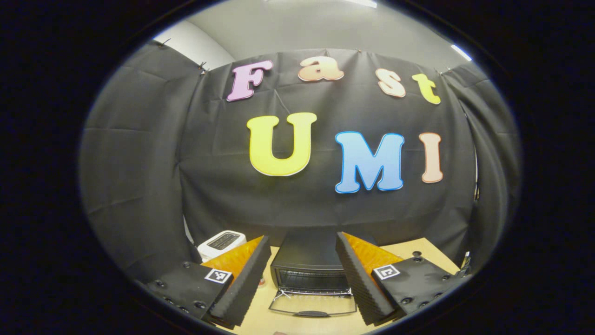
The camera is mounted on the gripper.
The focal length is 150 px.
(1) What's the camera depth reading for the spot at (333, 75)?
[A] 341 millimeters
[B] 641 millimeters
Solution: B
(2) Is the spot at (400, 182) less than 300 millimeters from the camera?
[A] Yes
[B] No
Solution: B
(3) Does the camera see the spot at (243, 271) from a shorter distance than the spot at (307, 130)?
[A] Yes
[B] No
Solution: A
(4) Tell me the distance between the camera and the spot at (410, 166).
[A] 280 millimeters
[B] 609 millimeters
[C] 2880 millimeters
[D] 1324 millimeters
Solution: B
(5) At what distance from the camera does the spot at (217, 186) appear?
[A] 347 millimeters
[B] 726 millimeters
Solution: B
